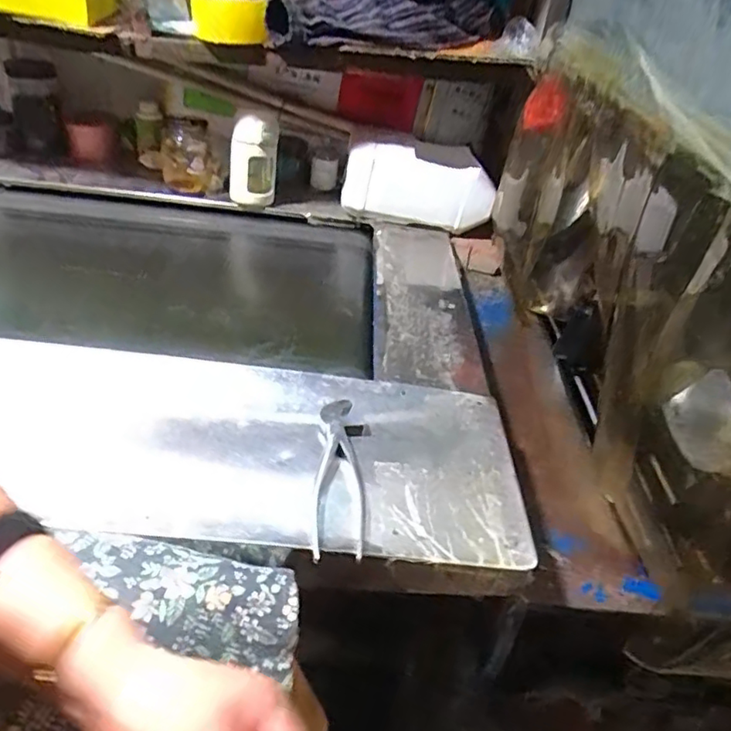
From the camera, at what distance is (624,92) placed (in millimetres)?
690

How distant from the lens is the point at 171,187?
3.433 feet

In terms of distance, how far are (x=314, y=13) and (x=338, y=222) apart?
326 mm

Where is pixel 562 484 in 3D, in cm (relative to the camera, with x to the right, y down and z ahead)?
(22.0, 13.3, 66.7)

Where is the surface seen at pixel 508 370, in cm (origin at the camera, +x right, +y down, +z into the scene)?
(20.5, 0.7, 86.0)

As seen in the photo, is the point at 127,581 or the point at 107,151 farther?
the point at 107,151

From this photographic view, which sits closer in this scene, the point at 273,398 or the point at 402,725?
the point at 273,398

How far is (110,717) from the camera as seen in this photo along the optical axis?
0.969 ft

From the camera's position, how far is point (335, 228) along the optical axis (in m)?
1.051

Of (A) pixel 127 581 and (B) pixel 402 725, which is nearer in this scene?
(A) pixel 127 581

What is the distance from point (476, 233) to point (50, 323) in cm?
69.8

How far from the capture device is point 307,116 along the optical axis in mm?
1109

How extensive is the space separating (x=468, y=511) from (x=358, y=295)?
416 mm

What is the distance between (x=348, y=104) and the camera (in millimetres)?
1186

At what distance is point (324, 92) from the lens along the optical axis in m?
1.083

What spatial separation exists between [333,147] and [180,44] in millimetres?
350

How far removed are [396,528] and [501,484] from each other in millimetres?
121

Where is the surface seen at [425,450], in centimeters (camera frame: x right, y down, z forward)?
(5.9, 8.3, 58.8)

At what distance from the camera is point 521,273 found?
3.584 ft

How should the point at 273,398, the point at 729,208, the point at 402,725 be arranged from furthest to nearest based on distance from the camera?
the point at 402,725, the point at 273,398, the point at 729,208

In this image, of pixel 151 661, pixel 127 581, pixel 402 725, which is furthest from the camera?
pixel 402 725

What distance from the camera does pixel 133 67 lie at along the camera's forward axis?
1.108 m

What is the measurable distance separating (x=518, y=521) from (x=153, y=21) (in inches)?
32.77
